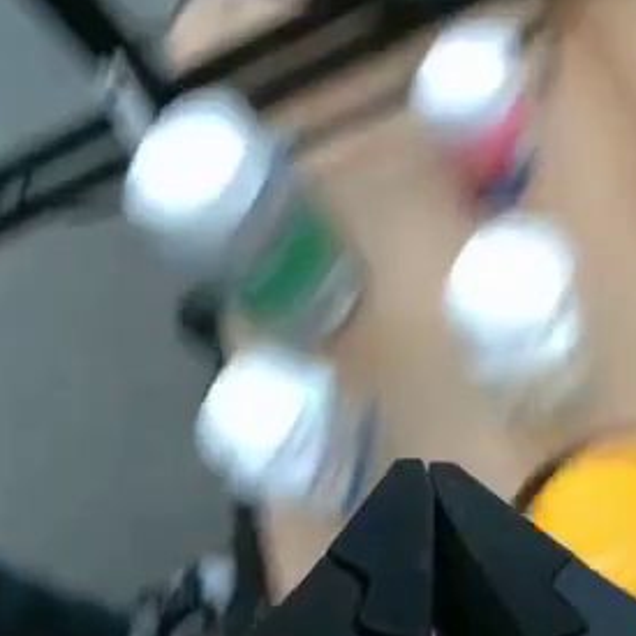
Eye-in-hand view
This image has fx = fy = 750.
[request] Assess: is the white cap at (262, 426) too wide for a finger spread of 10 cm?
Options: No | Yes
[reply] No
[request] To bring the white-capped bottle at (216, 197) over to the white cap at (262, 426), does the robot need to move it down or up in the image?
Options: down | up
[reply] down
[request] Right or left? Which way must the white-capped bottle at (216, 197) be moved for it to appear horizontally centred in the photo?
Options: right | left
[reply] right
